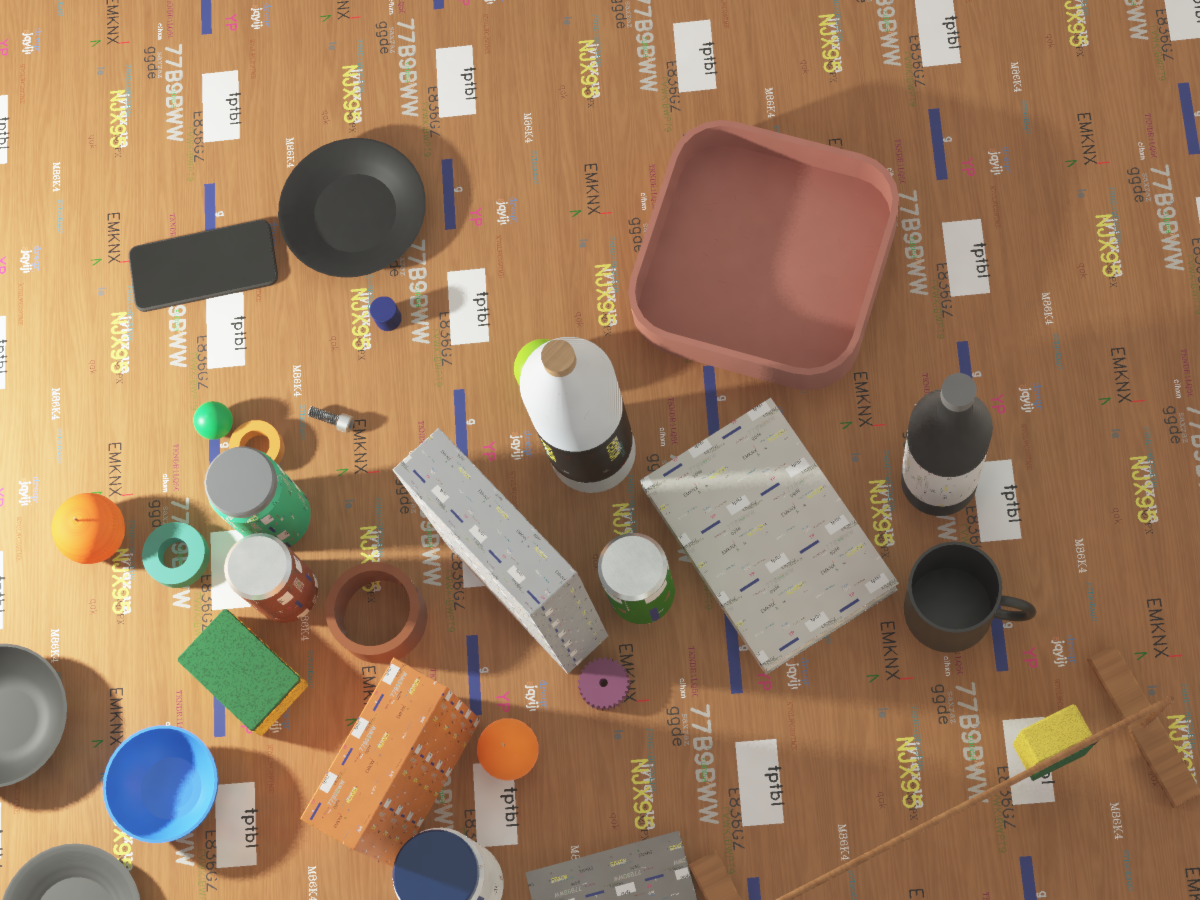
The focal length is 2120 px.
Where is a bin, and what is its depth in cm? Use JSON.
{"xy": [764, 254], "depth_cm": 220.0}
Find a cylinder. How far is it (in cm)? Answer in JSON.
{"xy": [385, 313], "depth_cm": 219.3}
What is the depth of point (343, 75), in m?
2.305
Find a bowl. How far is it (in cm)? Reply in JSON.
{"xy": [160, 784], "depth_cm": 210.8}
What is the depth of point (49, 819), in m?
2.114
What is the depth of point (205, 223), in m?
2.274
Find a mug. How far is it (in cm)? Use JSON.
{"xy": [957, 597], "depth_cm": 208.3}
